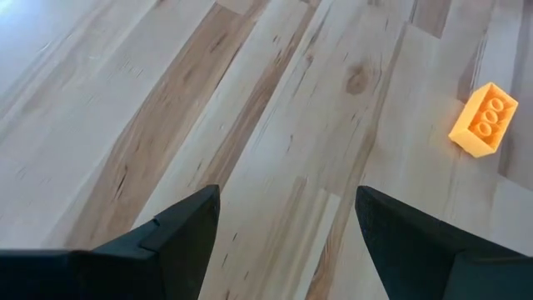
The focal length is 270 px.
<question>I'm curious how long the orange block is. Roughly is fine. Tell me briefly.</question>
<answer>My estimate is 68mm.</answer>
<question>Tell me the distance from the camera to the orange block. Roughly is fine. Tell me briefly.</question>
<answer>Approximately 242mm.</answer>
